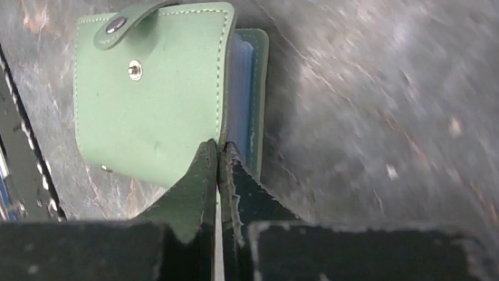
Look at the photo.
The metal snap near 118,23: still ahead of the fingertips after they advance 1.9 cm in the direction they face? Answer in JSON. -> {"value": true}
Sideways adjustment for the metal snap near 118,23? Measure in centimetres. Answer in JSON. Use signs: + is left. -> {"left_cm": 4.2}
